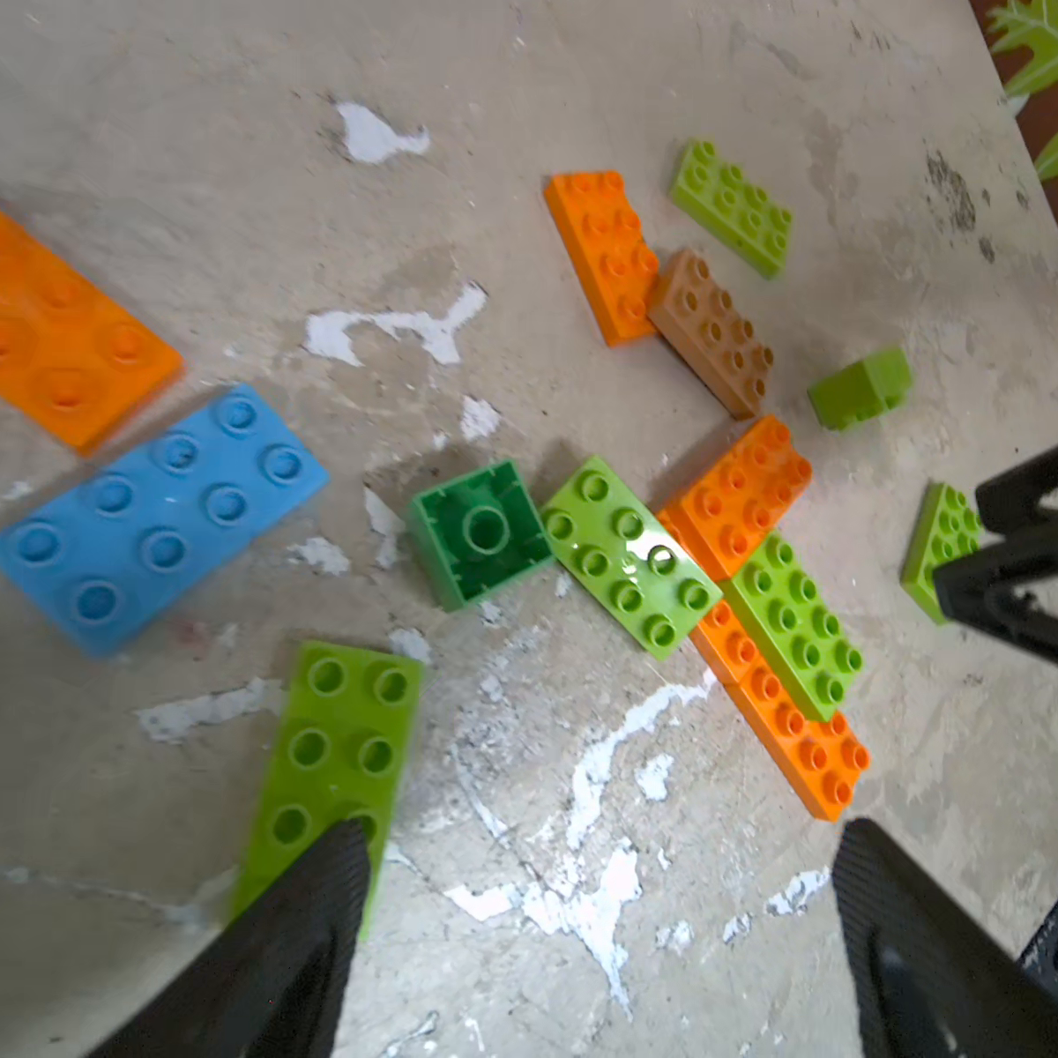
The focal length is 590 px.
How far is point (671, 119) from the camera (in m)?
0.278
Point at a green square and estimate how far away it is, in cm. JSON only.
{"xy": [613, 545], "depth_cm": 19.3}
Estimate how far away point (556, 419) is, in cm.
21.2
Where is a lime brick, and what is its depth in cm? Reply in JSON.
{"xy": [784, 614], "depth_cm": 22.1}
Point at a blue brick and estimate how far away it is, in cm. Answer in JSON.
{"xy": [125, 541], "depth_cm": 13.7}
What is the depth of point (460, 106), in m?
0.221
